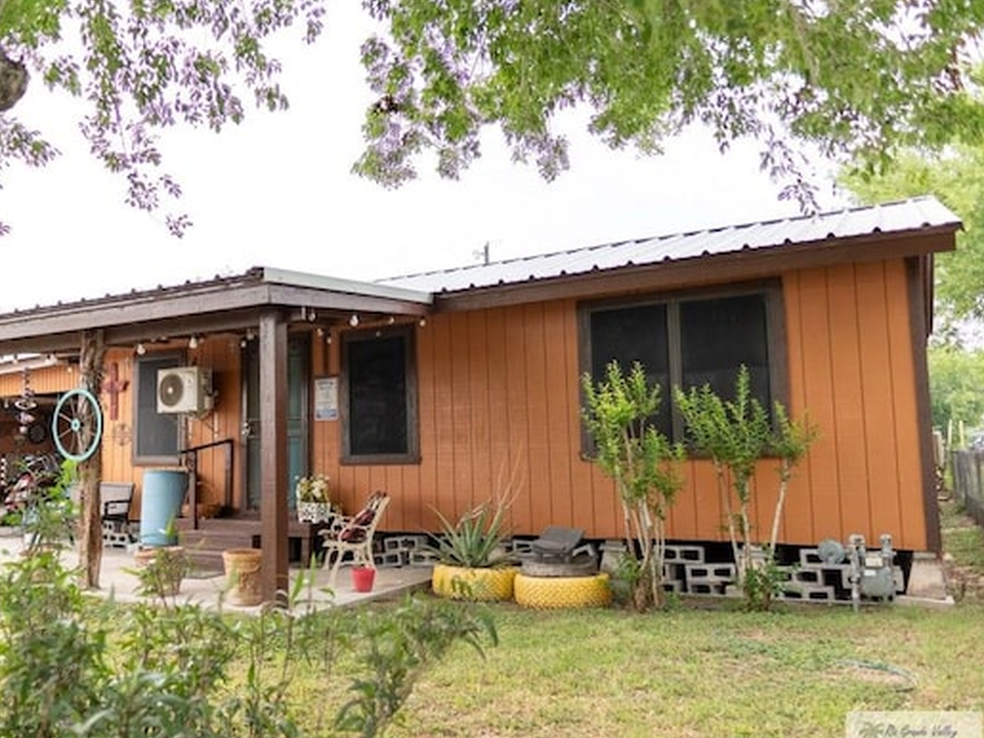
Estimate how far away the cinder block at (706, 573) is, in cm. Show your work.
Edges: (684, 572), (735, 572)
Actual size ≈ 36.1 cm
Apparent size = 735 − 684 = 51 px
Focal length ≈ 830 px
Depth = focal length × actual size / apparent size = 830 × 36.1 / 51 = 587.5 cm
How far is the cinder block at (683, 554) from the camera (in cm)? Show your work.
Edges: (662, 553), (705, 554)
Actual size ≈ 31.3 cm
Apparent size = √((705 − 662)² + (554 − 553)²) = 43 px
Depth = focal length × actual size / apparent size = 830 × 31.3 / 43 = 604.2 cm
